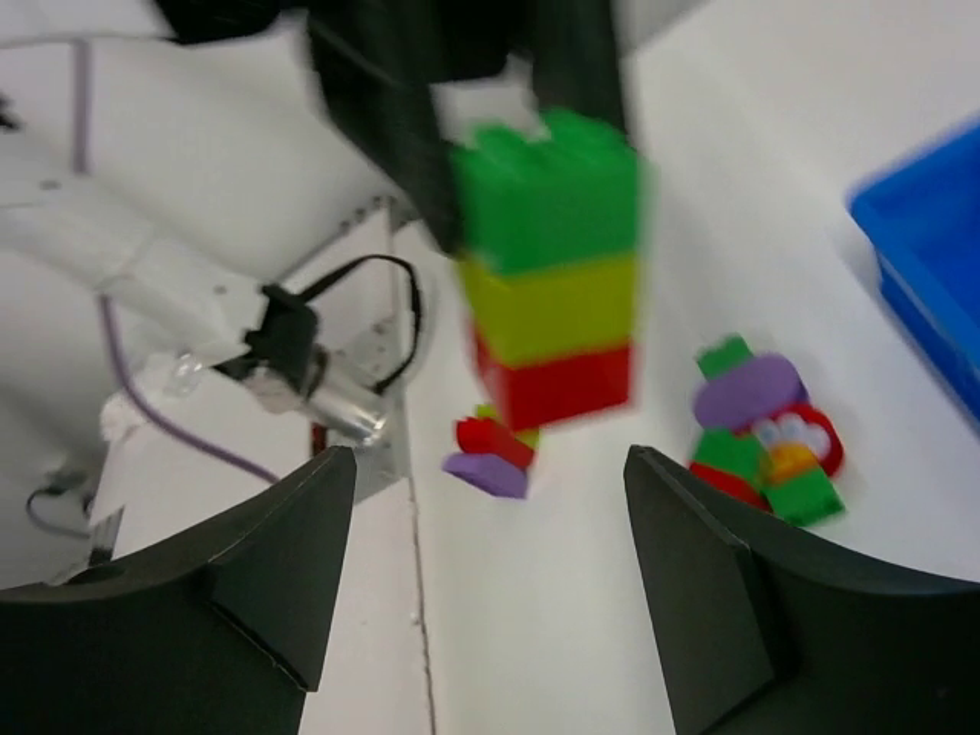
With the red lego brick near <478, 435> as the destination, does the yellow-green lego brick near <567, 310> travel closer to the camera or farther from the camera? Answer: farther
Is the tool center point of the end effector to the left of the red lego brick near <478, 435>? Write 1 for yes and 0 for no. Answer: 0
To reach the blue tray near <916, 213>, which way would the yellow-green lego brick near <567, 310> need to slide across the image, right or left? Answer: right
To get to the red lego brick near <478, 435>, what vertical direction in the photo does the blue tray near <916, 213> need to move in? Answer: down
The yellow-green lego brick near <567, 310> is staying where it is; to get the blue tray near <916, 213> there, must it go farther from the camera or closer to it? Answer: closer
